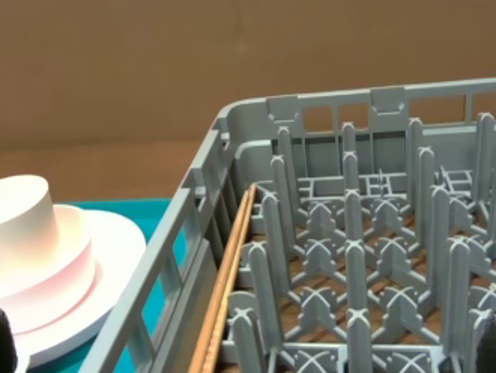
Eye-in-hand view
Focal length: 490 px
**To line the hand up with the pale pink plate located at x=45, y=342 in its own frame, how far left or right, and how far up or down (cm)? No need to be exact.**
The alignment correction needed for the pale pink plate located at x=45, y=342 in gripper coordinates is 14 centimeters to the left and 18 centimeters down.

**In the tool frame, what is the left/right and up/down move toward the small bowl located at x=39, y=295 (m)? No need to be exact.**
The sideways and vertical offset from the gripper's axis to the small bowl located at x=39, y=295 is 0.14 meters to the left and 0.16 meters down.

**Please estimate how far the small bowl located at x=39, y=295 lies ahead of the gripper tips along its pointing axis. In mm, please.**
Approx. 195 millimeters.

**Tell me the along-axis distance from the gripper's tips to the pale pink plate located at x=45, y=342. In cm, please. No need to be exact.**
Close to 18 centimeters.

